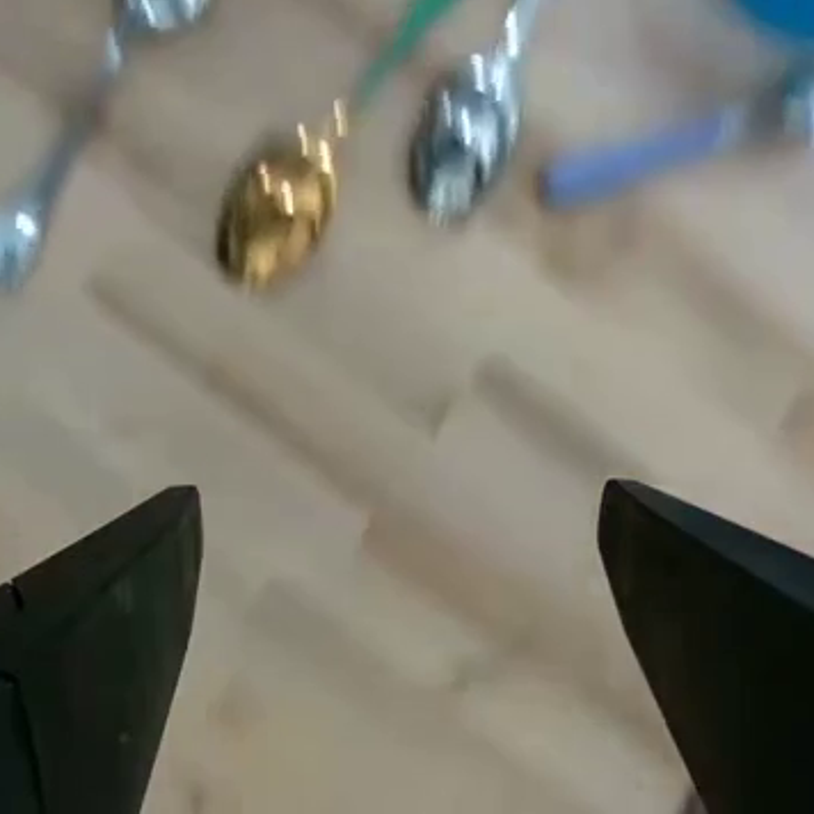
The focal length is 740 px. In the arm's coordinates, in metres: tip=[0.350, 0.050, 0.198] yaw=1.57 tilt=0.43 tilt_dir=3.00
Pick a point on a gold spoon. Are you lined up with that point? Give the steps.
Gold spoon: pixel (277, 204)
Spot straight below the gripper: (344, 474)
Error right in the image ≈ -0.030 m
Error up in the image ≈ 0.117 m
Image right, in the arm's axes = (cos(yaw), sin(yaw)) = (cos(1.57), sin(1.57)) = (0.001, 1.000)
Image up, in the arm's axes = (-sin(yaw), cos(yaw)) = (-1.000, 0.001)
Move = error right · image right + error up · image up = -0.030 · (0.001, 1.000) + 0.117 · (-1.000, 0.001) = (-0.117, -0.030) m
Goal = tip + move = (0.350, 0.050) + (-0.117, -0.030) = (0.233, 0.020) m
Length of the move = √((-0.117)² + (-0.030)²) = 0.121 m
Lined up (within 0.02 m)? 0.121 ≥ 0.02, so no
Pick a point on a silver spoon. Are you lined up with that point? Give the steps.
Silver spoon: pixel (792, 115)
Spot straight below the gripper: (344, 474)
Error right in the image ≈ 0.214 m
Error up in the image ≈ 0.170 m
Image right, in the arm's axes = (cos(yaw), sin(yaw)) = (cos(1.57), sin(1.57)) = (0.001, 1.000)
Image up, in the arm's axes = (-sin(yaw), cos(yaw)) = (-1.000, 0.001)
Move = error right · image right + error up · image up = 0.214 · (0.001, 1.000) + 0.170 · (-1.000, 0.001) = (-0.170, 0.214) m
Goal = tip + move = (0.350, 0.050) + (-0.170, 0.214) = (0.180, 0.264) m
Length of the move = √((-0.170)² + 0.214²) = 0.273 m
Lined up (within 0.02 m)? 0.273 ≥ 0.02, so no
